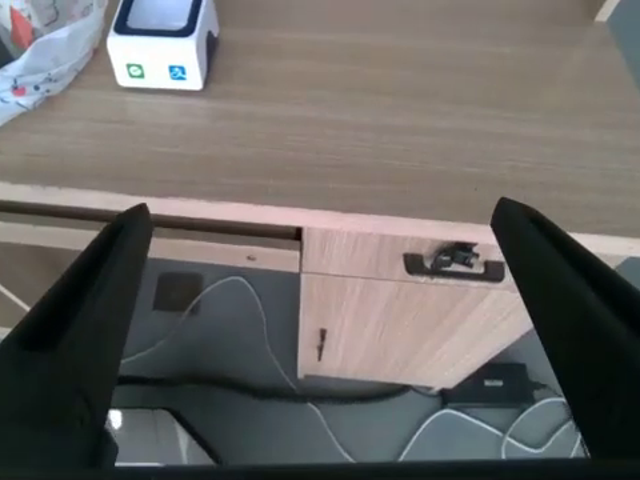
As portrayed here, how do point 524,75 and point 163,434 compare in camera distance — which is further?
point 163,434

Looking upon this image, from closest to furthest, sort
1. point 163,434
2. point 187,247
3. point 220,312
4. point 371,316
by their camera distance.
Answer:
point 187,247
point 371,316
point 163,434
point 220,312

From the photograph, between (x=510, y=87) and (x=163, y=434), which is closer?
(x=510, y=87)

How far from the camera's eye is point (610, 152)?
0.48 metres

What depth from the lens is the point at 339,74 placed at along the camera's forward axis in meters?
0.51

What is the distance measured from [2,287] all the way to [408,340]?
703mm

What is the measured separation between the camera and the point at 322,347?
2.713 feet

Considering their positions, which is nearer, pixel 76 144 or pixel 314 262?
pixel 76 144

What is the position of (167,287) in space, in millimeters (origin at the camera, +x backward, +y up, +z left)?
(-1117, -125, 403)

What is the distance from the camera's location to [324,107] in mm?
477

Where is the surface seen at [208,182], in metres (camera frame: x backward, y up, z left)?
(-0.411, 0.056, 0.107)

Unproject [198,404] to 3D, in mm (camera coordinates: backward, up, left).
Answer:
(-980, -381, 282)

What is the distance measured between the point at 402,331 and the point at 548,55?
17.33 inches

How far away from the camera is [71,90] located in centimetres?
46.6

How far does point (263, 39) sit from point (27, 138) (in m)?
0.30

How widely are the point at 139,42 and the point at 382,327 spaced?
1.744 feet

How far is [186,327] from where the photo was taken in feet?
3.50

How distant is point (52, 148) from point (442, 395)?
0.99m

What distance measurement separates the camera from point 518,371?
110.0 centimetres

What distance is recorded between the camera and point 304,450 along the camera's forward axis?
966 millimetres

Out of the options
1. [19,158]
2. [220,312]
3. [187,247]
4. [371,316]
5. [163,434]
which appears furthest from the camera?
[220,312]

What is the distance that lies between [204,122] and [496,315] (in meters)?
0.47

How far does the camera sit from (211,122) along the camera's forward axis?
1.486ft
